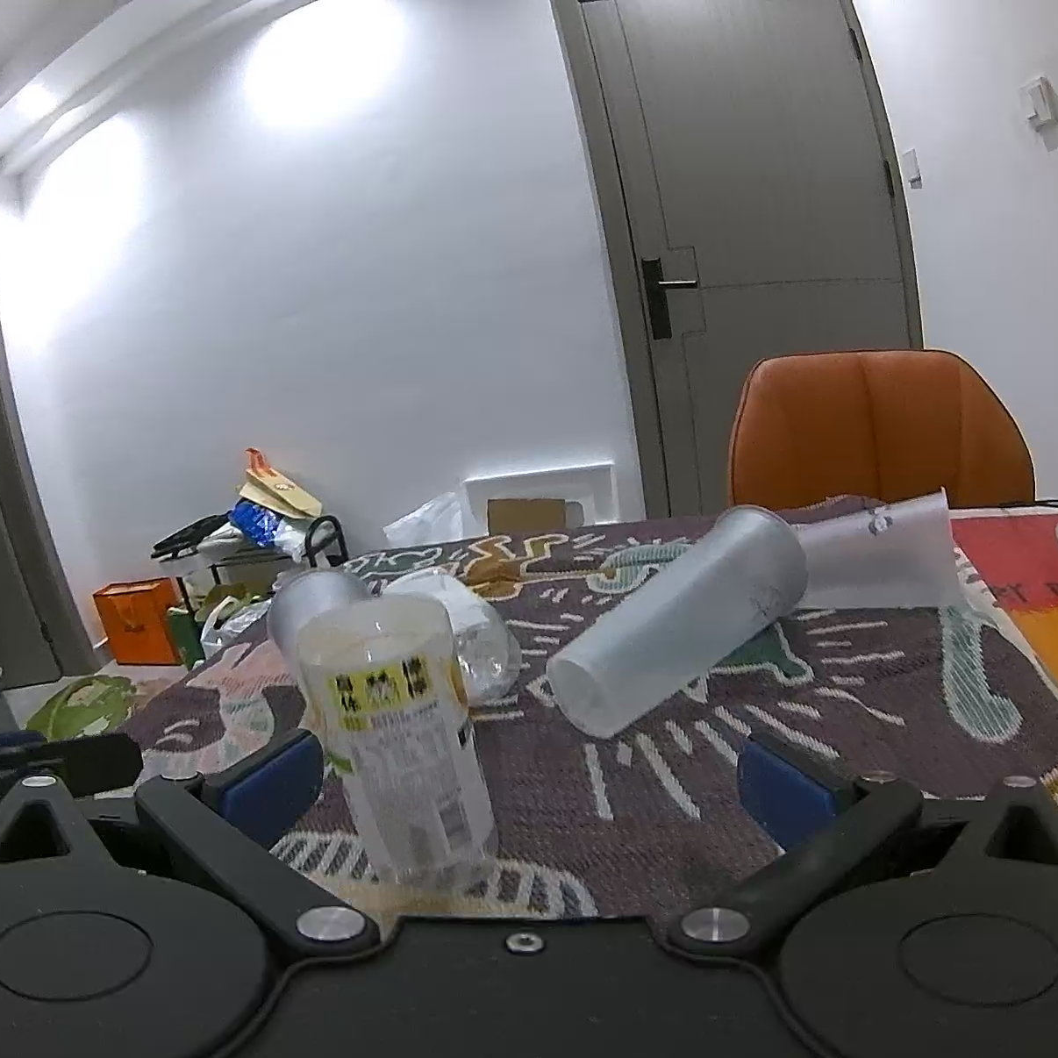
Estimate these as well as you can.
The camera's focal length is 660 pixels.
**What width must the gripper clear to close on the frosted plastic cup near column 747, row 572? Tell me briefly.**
Roughly 0.065 m.

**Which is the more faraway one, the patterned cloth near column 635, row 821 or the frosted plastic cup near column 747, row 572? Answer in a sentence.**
The frosted plastic cup is the more distant one.

